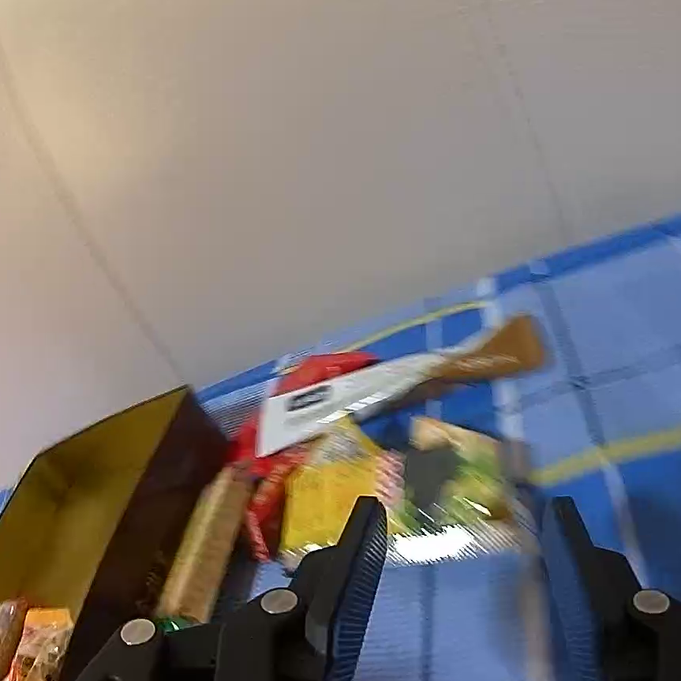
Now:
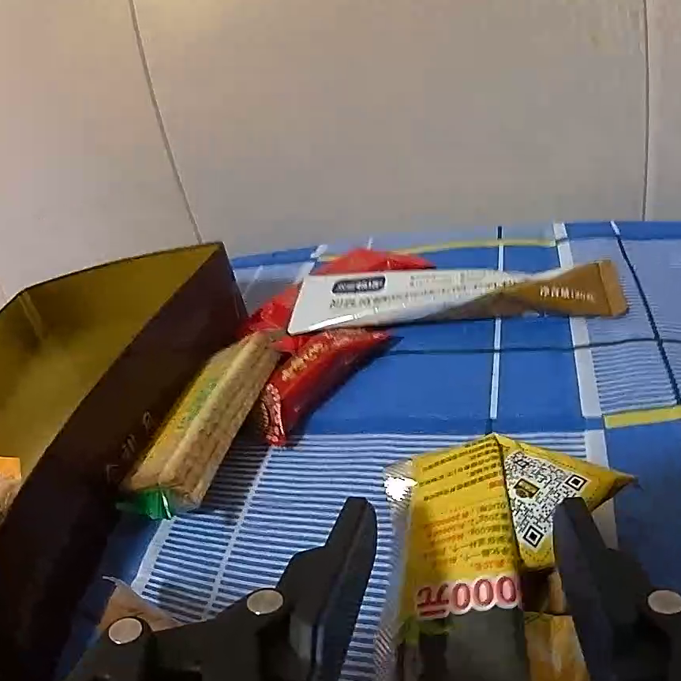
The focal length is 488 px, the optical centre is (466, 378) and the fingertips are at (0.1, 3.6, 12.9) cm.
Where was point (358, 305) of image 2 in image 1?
[310, 419]
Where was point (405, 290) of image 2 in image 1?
[347, 395]
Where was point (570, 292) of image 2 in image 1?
[491, 359]
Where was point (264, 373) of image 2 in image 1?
[241, 502]
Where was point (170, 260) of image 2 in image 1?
[152, 407]
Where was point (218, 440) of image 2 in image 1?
[213, 568]
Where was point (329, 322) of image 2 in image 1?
[288, 440]
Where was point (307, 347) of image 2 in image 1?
[272, 469]
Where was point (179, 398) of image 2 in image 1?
[183, 534]
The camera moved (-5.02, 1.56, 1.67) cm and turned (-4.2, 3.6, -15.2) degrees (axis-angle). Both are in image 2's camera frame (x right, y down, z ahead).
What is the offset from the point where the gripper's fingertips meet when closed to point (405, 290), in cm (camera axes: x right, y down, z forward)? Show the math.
Match in image 1: (347, 395)
Lens distortion: small
With the camera's turn undone = (347, 395) rotated by (4.2, -3.6, 15.2) degrees = (318, 323)
Parallax in x = 318 - 405 = -87 px
Pixels from centre = 318 - 466 = -148 px
Depth = (focal length × move right - pixels from centre × move ahead) / parallax = (488 × (-5.02) - (-148) × 1.67) / (-87) = (-2449.76 - (-247.16)) / (-87) = -2202.6 / (-87) = 25.3 cm
Right of the camera = (x - centre x) × depth / focal length = (405 - 466) × 25.3 / 488 = -3.2 cm
Down from the camera = (y - centre y) × depth / focal length = (290 - 378) × 25.3 / 488 = -4.6 cm
Offset = (right, down, depth) - fingertips = (-3.2, -4.6, 25.3) - (0.1, 3.6, 12.9) = (-3.3, -8.2, 12.4) cm
Between the fingers? no
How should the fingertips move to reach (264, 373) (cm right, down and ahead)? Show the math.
Match in image 1: (241, 502)
Lens distortion: too large to triangulate
Depth ≈ 20.4 cm
Right of the camera ≈ -9.0 cm
Down from the camera ≈ -0.2 cm
Offset = (right, down, depth) - fingertips = (-9.0, -0.2, 20.4) - (0.1, 3.6, 12.9) = (-9.1, -3.8, 7.5) cm
Between the fingers? no
